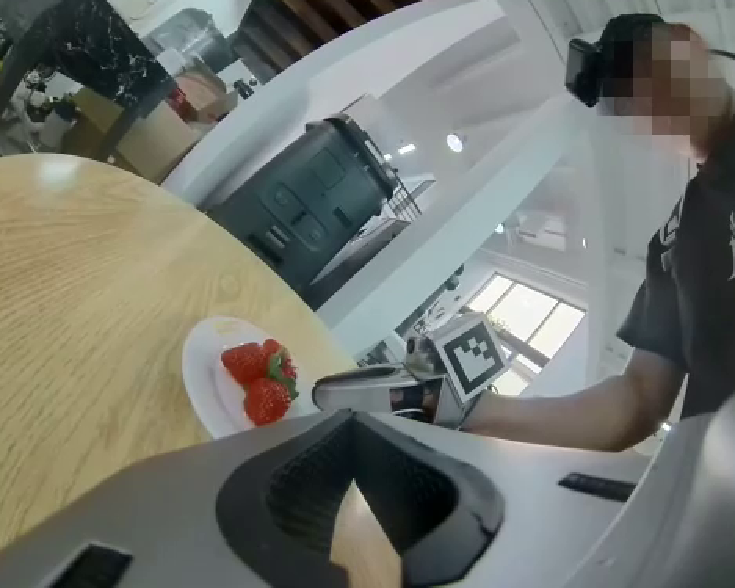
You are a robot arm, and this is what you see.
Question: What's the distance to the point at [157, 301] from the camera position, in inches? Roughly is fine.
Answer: ~5 inches

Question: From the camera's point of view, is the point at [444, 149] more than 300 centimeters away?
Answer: yep

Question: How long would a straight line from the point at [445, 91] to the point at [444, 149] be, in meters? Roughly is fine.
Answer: ~1.48 meters

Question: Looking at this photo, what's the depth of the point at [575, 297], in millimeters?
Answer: ~4841 millimeters

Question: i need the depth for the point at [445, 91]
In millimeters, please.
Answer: ~4562 millimeters

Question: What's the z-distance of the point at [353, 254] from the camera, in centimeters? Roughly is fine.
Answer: ~145 centimeters

